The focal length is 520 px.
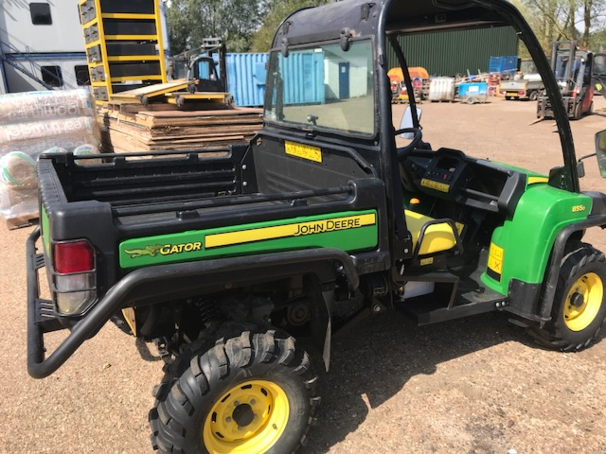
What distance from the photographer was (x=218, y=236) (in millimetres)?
2322

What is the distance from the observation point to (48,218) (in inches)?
88.4

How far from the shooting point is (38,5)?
50.6 feet

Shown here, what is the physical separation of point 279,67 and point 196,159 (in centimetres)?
87

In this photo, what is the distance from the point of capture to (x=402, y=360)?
3.52m

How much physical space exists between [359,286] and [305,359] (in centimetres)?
57

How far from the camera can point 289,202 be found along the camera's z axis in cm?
277

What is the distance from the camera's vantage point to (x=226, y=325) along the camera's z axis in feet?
8.43

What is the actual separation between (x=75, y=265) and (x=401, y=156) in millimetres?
2079

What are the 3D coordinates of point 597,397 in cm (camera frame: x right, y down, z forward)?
(176, 102, 312)

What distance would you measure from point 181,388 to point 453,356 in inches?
78.4

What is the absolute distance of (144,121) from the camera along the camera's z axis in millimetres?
6938

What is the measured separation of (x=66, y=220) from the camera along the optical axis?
6.83ft

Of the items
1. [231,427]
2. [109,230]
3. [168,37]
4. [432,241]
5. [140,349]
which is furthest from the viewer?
[168,37]

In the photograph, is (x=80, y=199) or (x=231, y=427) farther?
(x=80, y=199)

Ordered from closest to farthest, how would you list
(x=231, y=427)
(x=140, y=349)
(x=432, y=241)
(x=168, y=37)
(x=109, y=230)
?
1. (x=109, y=230)
2. (x=231, y=427)
3. (x=432, y=241)
4. (x=140, y=349)
5. (x=168, y=37)

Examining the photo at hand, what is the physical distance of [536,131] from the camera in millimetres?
15164

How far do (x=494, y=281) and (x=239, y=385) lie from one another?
194 centimetres

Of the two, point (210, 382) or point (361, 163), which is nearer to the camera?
point (210, 382)

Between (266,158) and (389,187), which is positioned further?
(266,158)

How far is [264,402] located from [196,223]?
3.28 feet

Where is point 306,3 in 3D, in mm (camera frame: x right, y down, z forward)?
(267, -16483, 38469)

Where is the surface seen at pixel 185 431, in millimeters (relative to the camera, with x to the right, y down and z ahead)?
(-526, 919, 2344)
